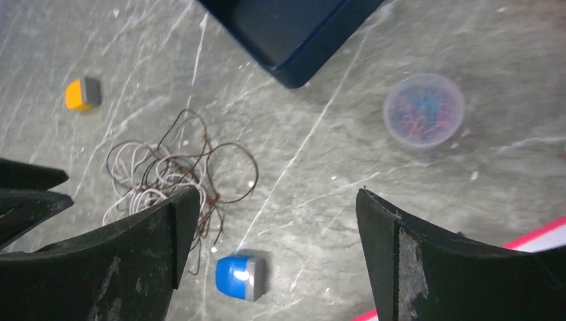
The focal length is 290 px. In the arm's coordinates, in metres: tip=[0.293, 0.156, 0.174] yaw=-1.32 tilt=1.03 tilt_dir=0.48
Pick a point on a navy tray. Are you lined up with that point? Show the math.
Navy tray: at (292, 33)
Going straight down, the gripper lands at: (341, 194)
Offset right in the image ≈ -0.052 m
Offset up in the image ≈ 0.186 m
Image right, in the arm's axes = (cos(yaw), sin(yaw)) = (cos(-1.32), sin(-1.32)) = (0.248, -0.969)
Image up, in the arm's axes = (-sin(yaw), cos(yaw)) = (0.969, 0.248)
Move = offset right × image right + offset up × image up = -0.052 × (0.248, -0.969) + 0.186 × (0.969, 0.248) = (0.167, 0.097) m
Target = tip + move = (0.293, 0.156) + (0.167, 0.097) = (0.460, 0.253) m
Distance to move = √(0.167² + 0.097²) = 0.193 m
Lined up (within 0.02 m)? 0.193 ≥ 0.02, so no
